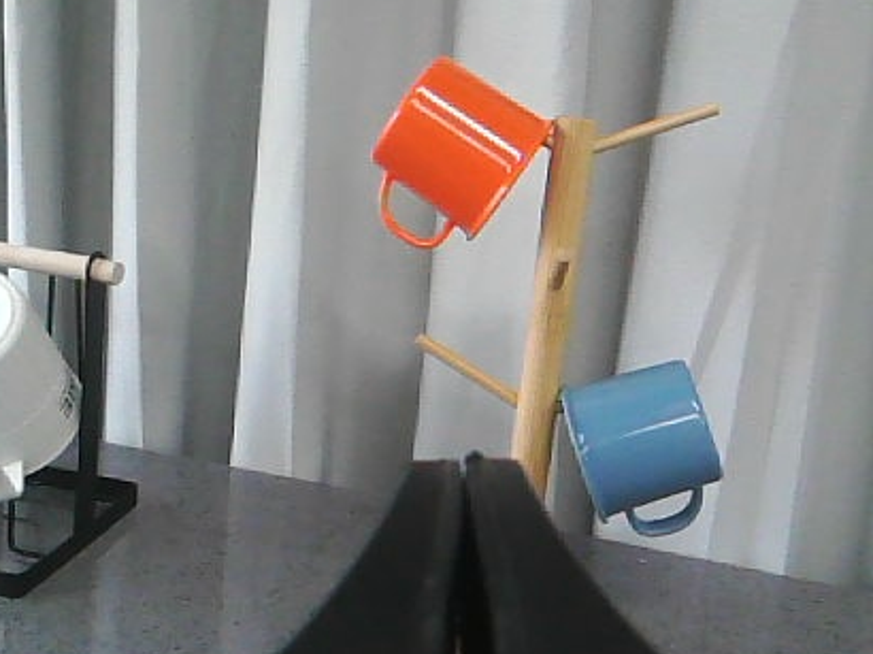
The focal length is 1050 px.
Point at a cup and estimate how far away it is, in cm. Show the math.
Pixel: (639, 422)
Opposite edges: (581, 472), (709, 433)
Apparent span = √((709 - 581)² + (472 - 433)²) = 134 px
Physical span ≈ 6.8 cm
Distance = focal length × physical span / apparent span = 1050 × 6.8 / 134 = 53.3 cm
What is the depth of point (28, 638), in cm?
54.1
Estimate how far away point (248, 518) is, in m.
0.689
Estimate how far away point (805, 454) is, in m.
0.678
